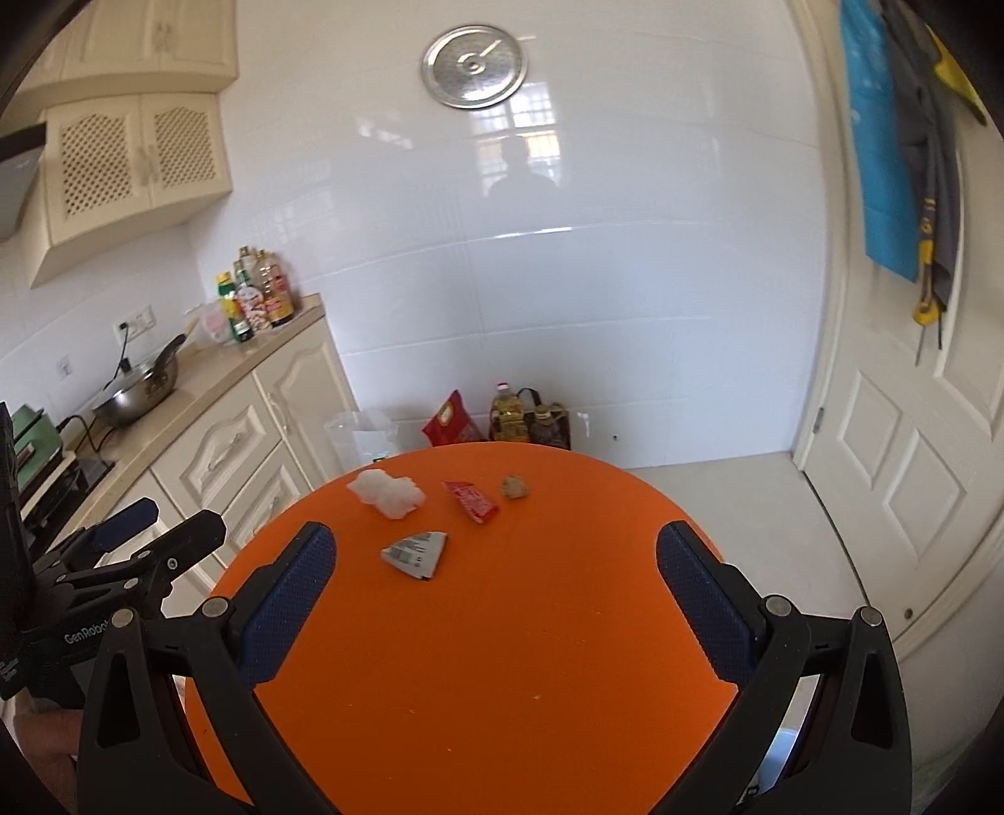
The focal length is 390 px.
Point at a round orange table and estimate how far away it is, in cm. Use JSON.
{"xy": [502, 659], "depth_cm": 27.4}
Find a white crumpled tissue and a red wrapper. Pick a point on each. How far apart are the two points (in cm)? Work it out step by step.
White crumpled tissue: pixel (389, 493), depth ≈ 42.3 cm
Red wrapper: pixel (471, 500), depth ≈ 42.8 cm
Offset across the image ≈ 9.3 cm
Depth offset = 42.8 − 42.3 = 0.5 cm
Straight-line distance = √(offset across the image² + depth offset²) = √(9.3² + 0.5²) = 9.3 cm
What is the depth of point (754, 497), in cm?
117.1
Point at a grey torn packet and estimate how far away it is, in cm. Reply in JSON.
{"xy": [418, 552], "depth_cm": 36.8}
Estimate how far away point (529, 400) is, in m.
1.30
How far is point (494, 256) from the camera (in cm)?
108.2
